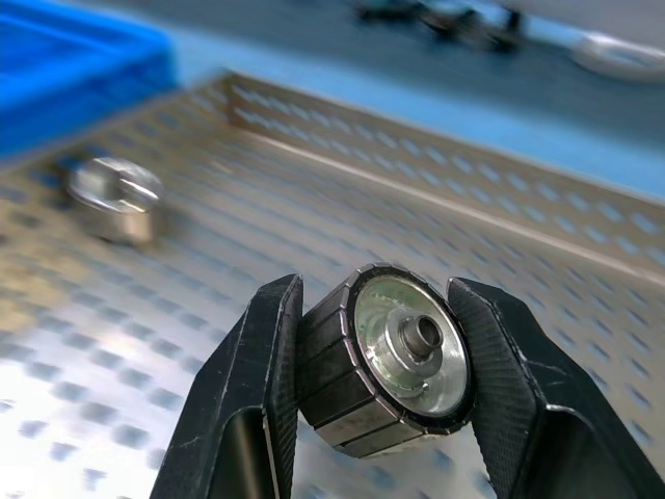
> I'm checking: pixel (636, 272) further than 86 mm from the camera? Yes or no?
Yes
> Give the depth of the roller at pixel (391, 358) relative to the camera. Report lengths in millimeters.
75 mm
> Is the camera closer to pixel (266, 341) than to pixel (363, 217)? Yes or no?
Yes
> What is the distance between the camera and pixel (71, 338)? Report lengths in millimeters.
157 mm
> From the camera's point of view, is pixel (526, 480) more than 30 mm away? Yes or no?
Yes
